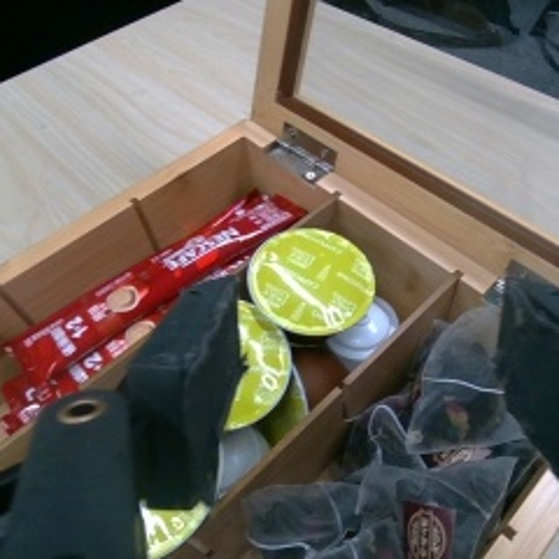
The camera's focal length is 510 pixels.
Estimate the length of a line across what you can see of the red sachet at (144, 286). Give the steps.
True size ~ 14.9 cm
Opposite edges: (21, 365), (284, 198)
Apparent size = sqrt((284 - 21)**2 + (365 - 198)**2) = 312 px
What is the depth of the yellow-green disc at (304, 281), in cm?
21.6
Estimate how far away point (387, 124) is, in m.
0.233
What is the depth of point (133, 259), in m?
0.260
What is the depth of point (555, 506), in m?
0.155
